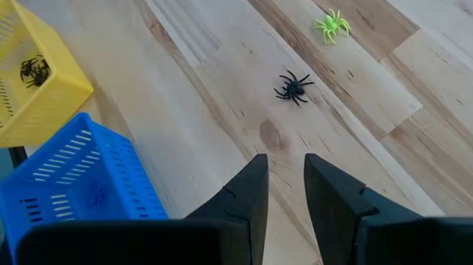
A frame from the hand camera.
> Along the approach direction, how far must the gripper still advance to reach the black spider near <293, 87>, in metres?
approximately 0.133 m
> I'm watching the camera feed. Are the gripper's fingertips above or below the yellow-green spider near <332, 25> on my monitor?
below
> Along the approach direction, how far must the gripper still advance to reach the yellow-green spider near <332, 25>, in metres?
approximately 0.154 m
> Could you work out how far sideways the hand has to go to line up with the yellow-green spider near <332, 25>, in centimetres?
5.0 cm right
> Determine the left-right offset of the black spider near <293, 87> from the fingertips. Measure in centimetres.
1.5 cm right
